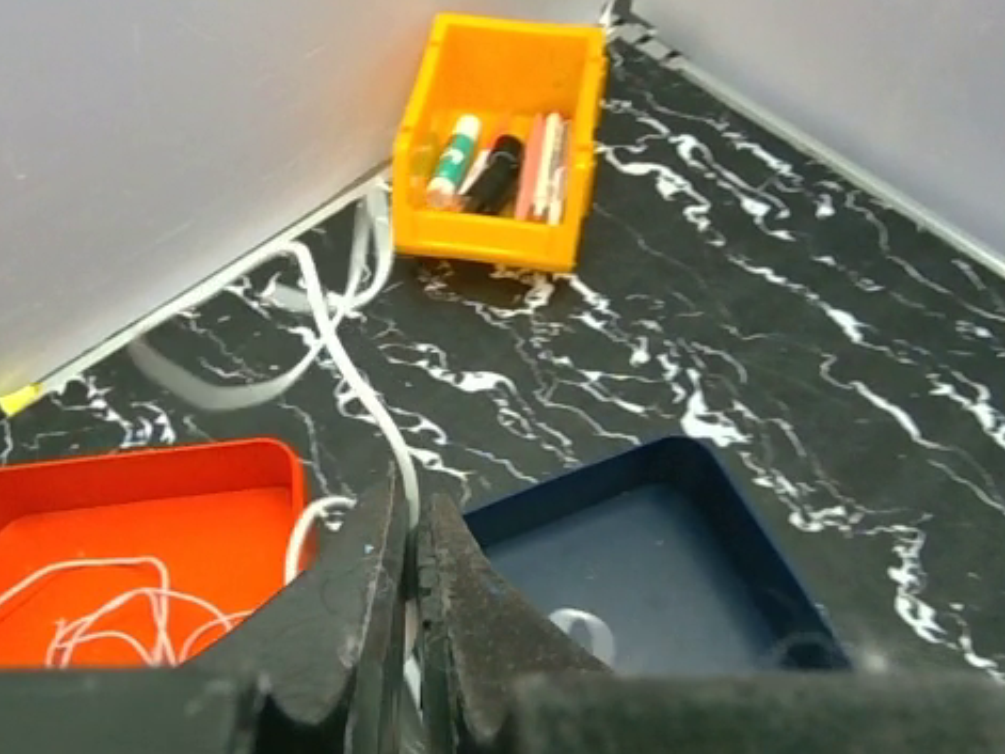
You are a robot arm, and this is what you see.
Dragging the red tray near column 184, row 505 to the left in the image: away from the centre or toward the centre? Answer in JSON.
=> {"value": "away from the centre"}
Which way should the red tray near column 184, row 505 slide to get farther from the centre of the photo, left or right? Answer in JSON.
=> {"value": "left"}
